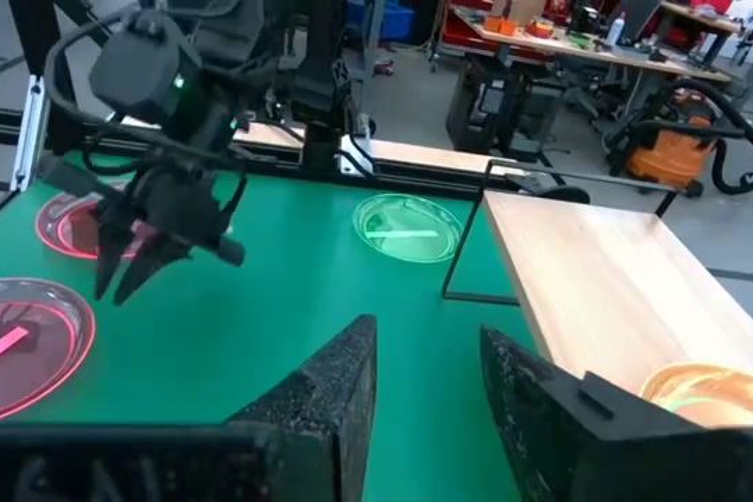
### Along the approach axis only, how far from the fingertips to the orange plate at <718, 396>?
Around 13.8 centimetres to go.

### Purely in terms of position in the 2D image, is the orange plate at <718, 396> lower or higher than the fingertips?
In the 2D image, the orange plate at <718, 396> appears lower than the fingertips.

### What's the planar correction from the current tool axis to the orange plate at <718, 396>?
You'd move 20.4 centimetres right and 12.9 centimetres down.

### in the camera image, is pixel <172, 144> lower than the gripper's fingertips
No.

